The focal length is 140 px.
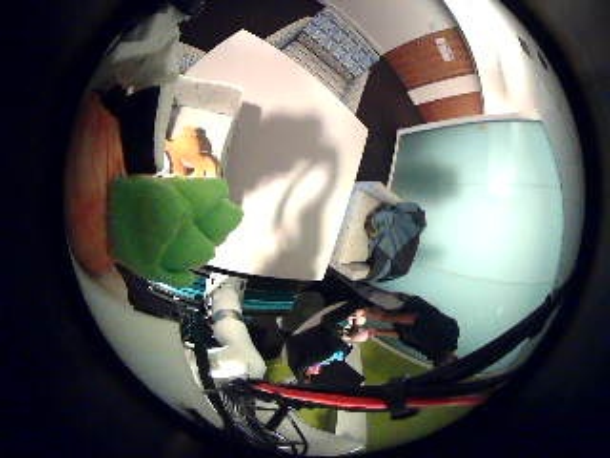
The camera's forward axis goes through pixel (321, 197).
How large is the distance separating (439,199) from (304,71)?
6.961 feet

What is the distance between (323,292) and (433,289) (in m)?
1.372

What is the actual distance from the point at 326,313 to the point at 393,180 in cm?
223.7

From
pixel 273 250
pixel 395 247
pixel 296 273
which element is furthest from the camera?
pixel 395 247

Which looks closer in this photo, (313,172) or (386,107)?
(313,172)

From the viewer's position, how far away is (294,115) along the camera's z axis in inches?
19.10

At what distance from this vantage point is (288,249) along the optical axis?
0.492 meters

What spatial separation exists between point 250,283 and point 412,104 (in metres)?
5.630

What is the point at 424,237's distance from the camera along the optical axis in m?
1.627

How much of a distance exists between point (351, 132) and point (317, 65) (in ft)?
2.691

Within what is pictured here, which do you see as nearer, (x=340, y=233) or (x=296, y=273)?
(x=296, y=273)

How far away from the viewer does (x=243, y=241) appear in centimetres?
39.8

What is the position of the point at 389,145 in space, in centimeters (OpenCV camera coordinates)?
(127.7, -94.2, 253.3)

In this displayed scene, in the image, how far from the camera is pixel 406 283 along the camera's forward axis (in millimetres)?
1538

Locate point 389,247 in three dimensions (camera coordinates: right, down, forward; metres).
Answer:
(0.649, 0.508, 1.281)

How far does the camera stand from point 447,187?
1.598 metres

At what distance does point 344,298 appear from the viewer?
1.569 meters

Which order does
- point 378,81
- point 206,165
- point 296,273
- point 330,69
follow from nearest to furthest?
point 206,165
point 296,273
point 330,69
point 378,81

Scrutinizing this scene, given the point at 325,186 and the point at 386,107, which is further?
the point at 386,107

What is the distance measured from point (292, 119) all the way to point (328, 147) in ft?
0.618

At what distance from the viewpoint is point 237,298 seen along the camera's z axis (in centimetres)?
37.1

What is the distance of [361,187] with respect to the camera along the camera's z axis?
48.85 inches

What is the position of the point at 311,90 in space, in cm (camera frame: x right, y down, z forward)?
(-4.9, -43.8, 52.0)
